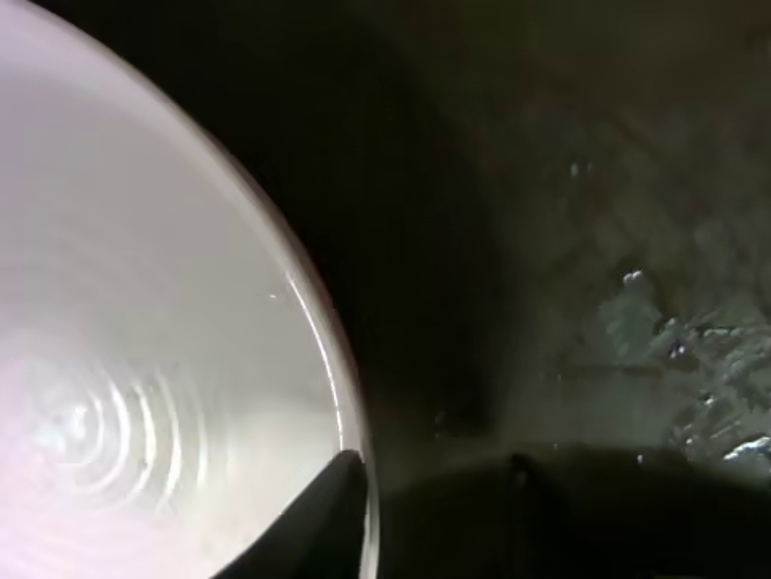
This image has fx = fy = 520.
Going by the photo, to move the plate at (98, 306) to where the wet tray at (693, 242) is, would you go right or left?
=> right
The gripper should steer clear of the plate at (98, 306). Does that mean moving down or up in the image?
=> down
